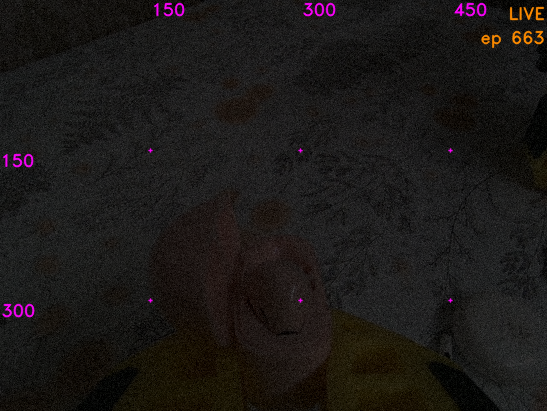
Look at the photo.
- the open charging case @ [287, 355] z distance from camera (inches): 2.4
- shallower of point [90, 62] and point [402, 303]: point [402, 303]
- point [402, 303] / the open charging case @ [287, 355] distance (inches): 6.5
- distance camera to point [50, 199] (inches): 10.3
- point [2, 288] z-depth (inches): 8.3
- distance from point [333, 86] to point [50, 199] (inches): 11.7
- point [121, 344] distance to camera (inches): 7.4
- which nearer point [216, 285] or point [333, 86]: point [216, 285]
